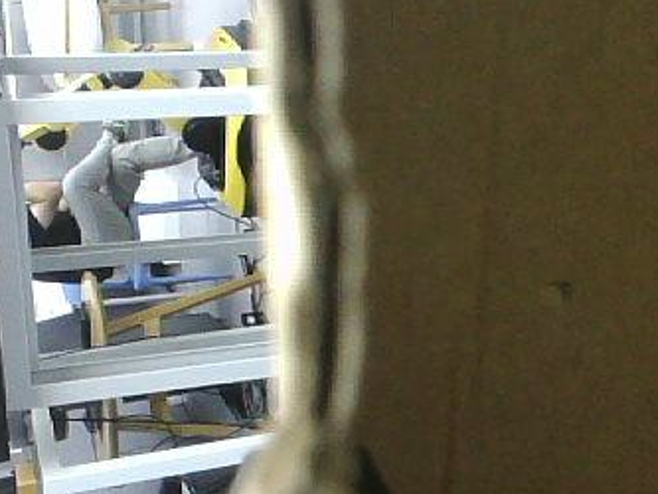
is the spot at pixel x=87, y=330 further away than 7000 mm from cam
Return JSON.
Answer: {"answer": false}
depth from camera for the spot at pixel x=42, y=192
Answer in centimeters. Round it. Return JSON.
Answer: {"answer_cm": 396}
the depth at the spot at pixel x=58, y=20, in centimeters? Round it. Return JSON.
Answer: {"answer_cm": 294}
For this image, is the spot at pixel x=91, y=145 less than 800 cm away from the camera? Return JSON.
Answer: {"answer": true}
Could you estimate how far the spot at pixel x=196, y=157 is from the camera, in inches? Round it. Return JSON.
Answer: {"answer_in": 139}
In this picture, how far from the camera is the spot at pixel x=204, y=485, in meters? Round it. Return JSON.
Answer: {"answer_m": 2.07}
